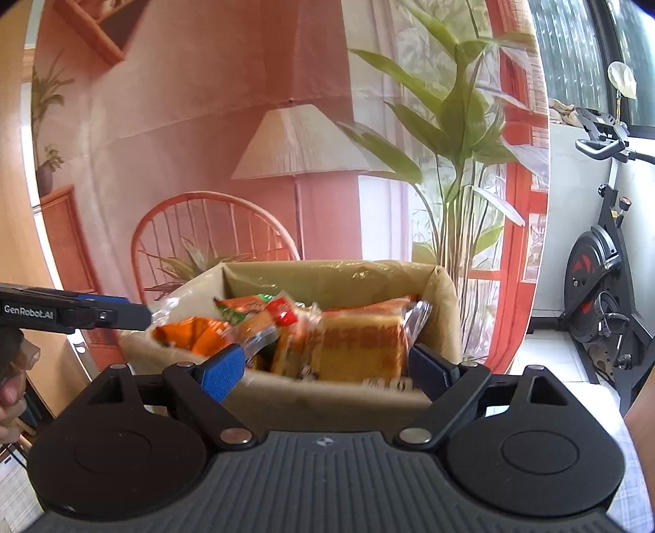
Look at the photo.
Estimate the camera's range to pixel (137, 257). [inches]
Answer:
The depth is 23 in.
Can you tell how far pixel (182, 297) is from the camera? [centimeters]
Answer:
Close to 33 cm.
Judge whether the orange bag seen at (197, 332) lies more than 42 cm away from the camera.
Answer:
no
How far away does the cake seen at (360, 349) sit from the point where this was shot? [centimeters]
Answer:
Roughly 23 cm from the viewpoint.
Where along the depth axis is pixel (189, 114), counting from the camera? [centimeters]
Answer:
The depth is 47 cm.
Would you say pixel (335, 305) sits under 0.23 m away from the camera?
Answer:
no
